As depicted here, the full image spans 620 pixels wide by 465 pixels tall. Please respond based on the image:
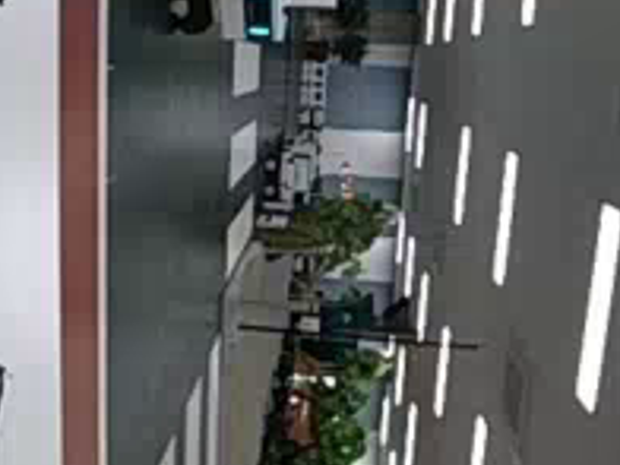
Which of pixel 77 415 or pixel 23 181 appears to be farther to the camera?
pixel 77 415

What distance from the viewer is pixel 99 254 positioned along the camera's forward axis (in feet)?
10.563

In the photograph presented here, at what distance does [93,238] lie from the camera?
310.3cm

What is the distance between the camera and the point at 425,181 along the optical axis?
947.6 centimetres

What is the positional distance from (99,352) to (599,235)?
9.706 ft

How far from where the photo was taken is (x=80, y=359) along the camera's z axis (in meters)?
3.092

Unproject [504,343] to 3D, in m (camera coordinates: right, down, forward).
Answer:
(1.773, 1.005, 6.432)

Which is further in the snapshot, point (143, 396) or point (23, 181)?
point (143, 396)

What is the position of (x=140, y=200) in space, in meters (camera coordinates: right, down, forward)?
(-0.953, -0.180, 3.814)

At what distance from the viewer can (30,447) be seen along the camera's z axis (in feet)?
1.929

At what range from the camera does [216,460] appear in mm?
6884

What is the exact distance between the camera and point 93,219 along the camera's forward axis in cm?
308.0

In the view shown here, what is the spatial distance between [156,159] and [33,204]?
143.31 inches

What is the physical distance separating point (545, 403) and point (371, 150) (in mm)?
5730

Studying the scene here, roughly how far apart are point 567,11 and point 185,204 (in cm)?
316.1

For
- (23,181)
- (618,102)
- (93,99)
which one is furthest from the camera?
(618,102)

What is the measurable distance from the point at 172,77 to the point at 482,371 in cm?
464.3

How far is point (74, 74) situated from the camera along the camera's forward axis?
268.8 cm

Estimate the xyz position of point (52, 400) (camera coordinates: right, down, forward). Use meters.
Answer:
(-0.236, 0.153, 0.627)

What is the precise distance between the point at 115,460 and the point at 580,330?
2.967 m

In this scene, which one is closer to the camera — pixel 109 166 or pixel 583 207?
pixel 109 166

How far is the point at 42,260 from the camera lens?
22.54 inches

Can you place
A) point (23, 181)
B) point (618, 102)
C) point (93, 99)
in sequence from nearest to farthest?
point (23, 181) < point (93, 99) < point (618, 102)
